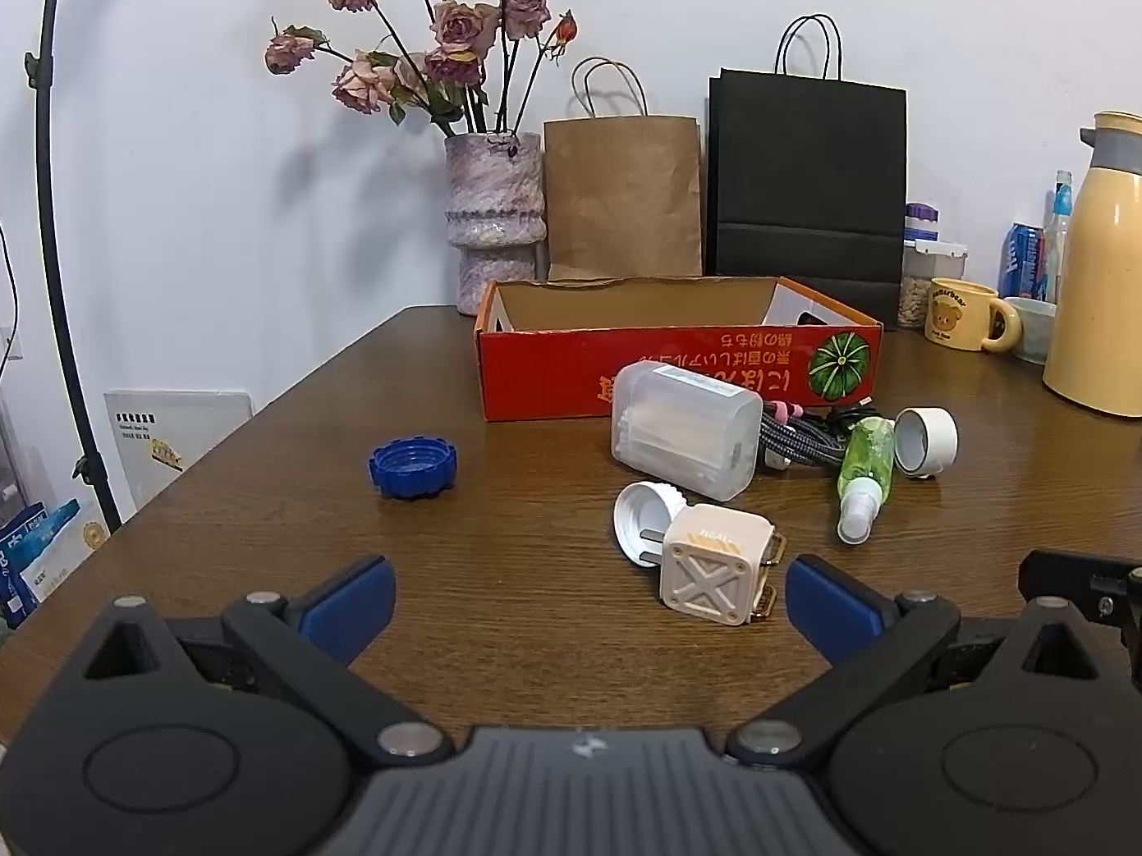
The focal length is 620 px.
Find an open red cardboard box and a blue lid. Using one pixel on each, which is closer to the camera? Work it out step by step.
Open red cardboard box: pixel (554, 374), depth ≈ 46.1 cm
Blue lid: pixel (412, 468), depth ≈ 35.4 cm
Depths: 35.4 < 46.1
Closer to the camera: blue lid
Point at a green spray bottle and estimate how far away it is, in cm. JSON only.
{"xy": [864, 464], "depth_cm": 33.7}
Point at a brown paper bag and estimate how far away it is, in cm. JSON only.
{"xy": [623, 197], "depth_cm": 78.5}
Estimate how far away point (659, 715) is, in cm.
21.0
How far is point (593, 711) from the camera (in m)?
0.21
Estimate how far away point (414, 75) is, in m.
0.71
